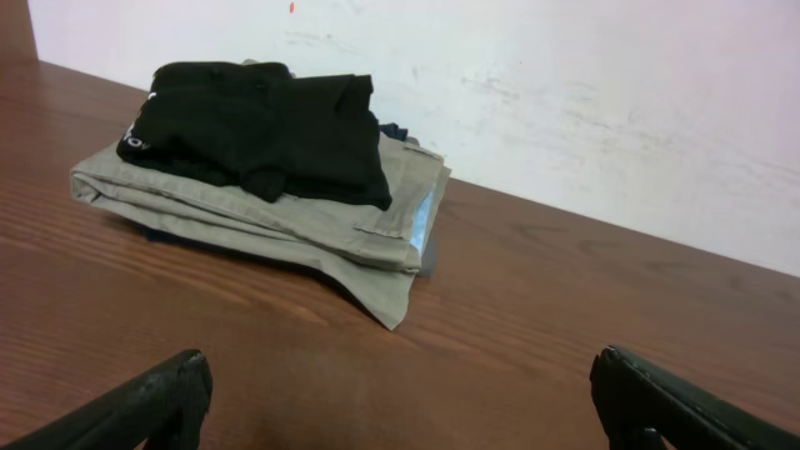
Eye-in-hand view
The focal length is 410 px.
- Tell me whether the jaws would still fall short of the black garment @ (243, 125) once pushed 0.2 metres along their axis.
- Yes
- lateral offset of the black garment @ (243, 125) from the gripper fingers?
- 0.13 metres left
